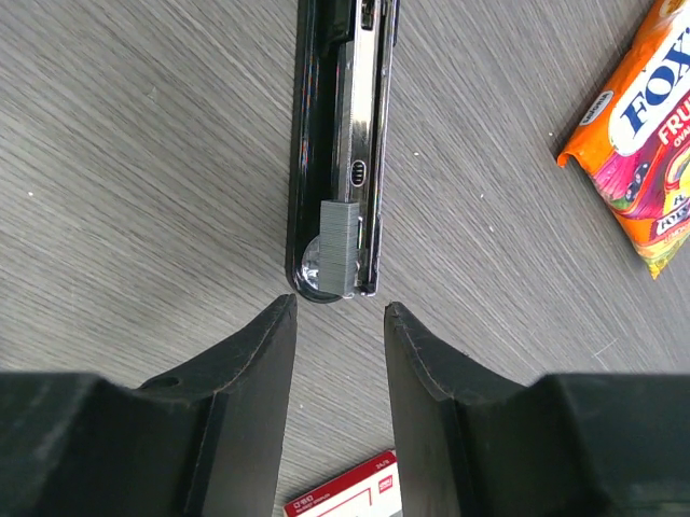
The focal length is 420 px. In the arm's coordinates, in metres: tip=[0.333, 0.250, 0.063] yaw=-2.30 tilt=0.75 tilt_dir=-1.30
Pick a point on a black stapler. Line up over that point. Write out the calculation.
Black stapler: at (346, 37)
Where the gripper would land: (300, 279)
Gap right in the picture ~ 0.014 m
Gap up in the picture ~ 0.093 m
Picture right, in the arm's axes = (cos(yaw), sin(yaw)) = (cos(-2.30), sin(-2.30)) = (-0.666, -0.746)
Picture up, in the arm's axes = (-sin(yaw), cos(yaw)) = (0.746, -0.666)
Move = gap right * picture right + gap up * picture up = 0.014 * (-0.666, -0.746) + 0.093 * (0.746, -0.666) = (0.060, -0.072) m
Target = tip + move = (0.333, 0.250) + (0.060, -0.072) = (0.393, 0.178) m
Distance to move = sqrt(0.060**2 + (-0.072)**2) = 0.094 m
Lined up before the move (within 0.02 m)? 0.094 >= 0.02, so no
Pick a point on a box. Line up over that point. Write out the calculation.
Box: at (368, 490)
Where the gripper would land: (300, 279)
Gap right in the picture ~ 0.038 m
Gap up in the picture ~ -0.131 m
Picture right, in the arm's axes = (cos(yaw), sin(yaw)) = (cos(-2.30), sin(-2.30)) = (-0.666, -0.746)
Picture up, in the arm's axes = (-sin(yaw), cos(yaw)) = (0.746, -0.666)
Move = gap right * picture right + gap up * picture up = 0.038 * (-0.666, -0.746) + (-0.131) * (0.746, -0.666) = (-0.123, 0.059) m
Target = tip + move = (0.333, 0.250) + (-0.123, 0.059) = (0.210, 0.309) m
Distance to move = sqrt((-0.123)**2 + 0.059**2) = 0.136 m
Lined up before the move (within 0.02 m)? 0.136 >= 0.02, so no
